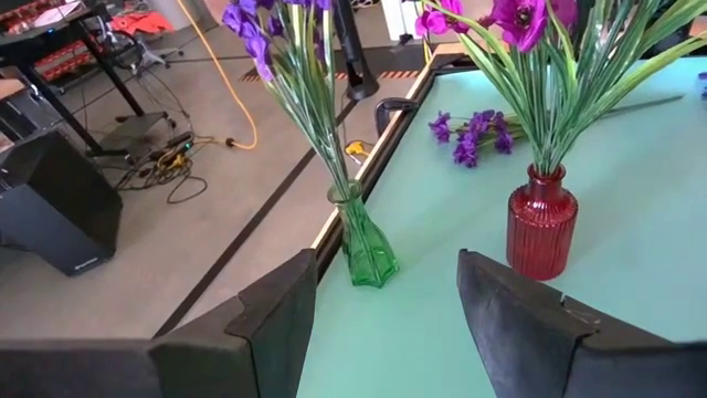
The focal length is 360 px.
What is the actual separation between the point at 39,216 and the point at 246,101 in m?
1.742

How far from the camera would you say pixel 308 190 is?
2.014 metres

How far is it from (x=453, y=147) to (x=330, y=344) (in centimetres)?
34.4

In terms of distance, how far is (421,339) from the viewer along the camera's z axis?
14.01 inches

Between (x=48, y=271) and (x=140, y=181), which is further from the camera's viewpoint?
(x=140, y=181)

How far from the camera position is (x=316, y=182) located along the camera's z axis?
2.047 meters

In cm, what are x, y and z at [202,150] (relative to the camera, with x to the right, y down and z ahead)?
(-115.7, -38.6, 267.6)

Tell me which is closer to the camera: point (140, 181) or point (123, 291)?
point (123, 291)

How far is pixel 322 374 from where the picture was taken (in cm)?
35.7

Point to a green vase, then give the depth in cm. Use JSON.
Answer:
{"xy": [365, 243], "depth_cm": 38.8}

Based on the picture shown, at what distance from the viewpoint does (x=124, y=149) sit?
2.777m

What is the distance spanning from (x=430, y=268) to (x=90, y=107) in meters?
4.579

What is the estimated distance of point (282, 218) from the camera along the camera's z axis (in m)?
1.900

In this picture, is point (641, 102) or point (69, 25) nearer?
point (641, 102)

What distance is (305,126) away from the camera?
327mm

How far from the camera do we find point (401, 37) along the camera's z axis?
10.359ft

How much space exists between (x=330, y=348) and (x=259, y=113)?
9.042 feet

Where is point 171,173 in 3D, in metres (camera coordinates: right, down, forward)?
(-1.327, -0.210, 2.552)
